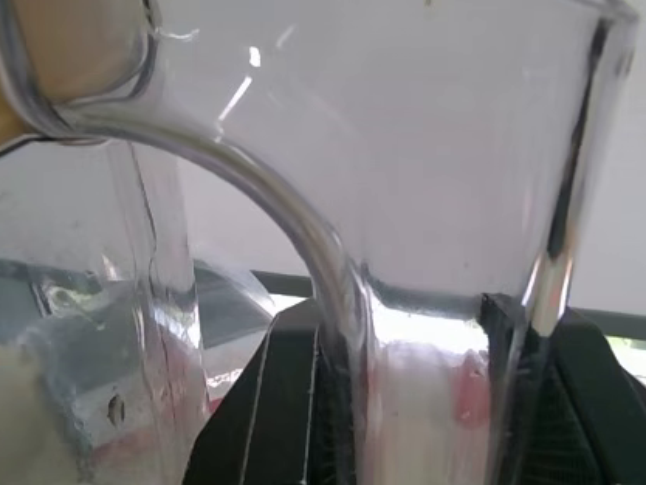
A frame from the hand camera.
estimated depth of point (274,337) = 0.071 metres
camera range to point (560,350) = 0.071 metres
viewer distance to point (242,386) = 0.069 metres
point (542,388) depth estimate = 0.071 metres
